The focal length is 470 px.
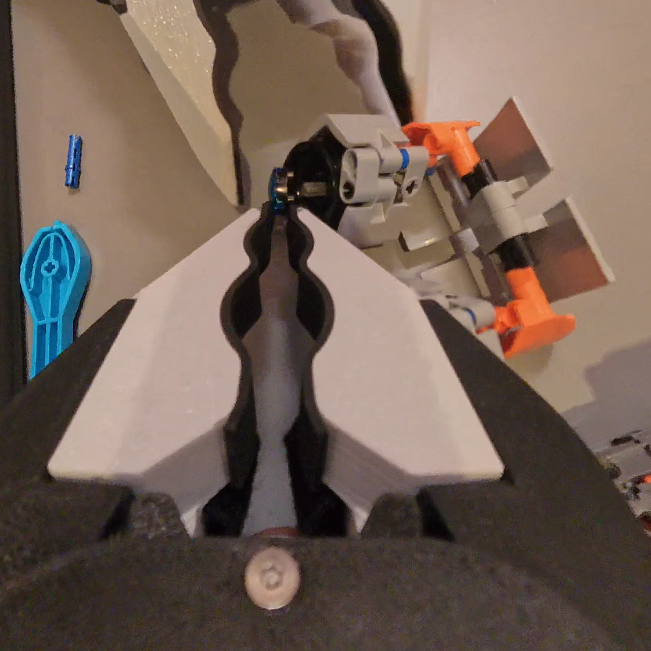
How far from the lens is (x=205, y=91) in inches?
4.92

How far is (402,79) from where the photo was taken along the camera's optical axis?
142 millimetres

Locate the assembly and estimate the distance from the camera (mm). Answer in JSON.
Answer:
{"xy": [432, 222], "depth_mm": 171}

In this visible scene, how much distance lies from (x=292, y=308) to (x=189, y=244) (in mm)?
50

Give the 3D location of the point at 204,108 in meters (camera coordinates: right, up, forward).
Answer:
(-0.036, 0.065, 0.127)

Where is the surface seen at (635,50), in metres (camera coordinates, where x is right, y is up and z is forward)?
(0.117, 0.107, 0.178)

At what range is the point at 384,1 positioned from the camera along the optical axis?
0.422 feet

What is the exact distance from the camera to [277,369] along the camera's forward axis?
0.572 feet

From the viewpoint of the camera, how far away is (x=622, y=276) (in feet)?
0.561

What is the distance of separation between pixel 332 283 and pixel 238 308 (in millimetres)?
21

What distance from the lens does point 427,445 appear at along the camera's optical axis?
0.073 meters

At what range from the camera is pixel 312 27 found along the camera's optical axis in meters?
0.188

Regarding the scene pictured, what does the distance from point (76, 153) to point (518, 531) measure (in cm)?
20.3

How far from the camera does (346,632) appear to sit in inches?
2.01
